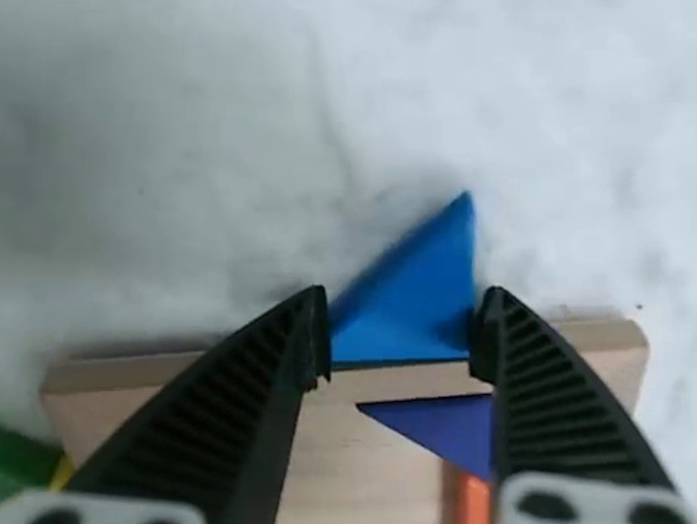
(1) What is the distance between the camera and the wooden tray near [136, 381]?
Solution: 126 mm
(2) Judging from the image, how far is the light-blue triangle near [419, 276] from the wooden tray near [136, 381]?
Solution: 59 mm
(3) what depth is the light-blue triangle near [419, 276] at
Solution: 114 mm
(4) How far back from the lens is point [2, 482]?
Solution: 142 mm
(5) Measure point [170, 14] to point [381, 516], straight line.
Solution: 127 mm
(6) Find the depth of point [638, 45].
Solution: 95 mm
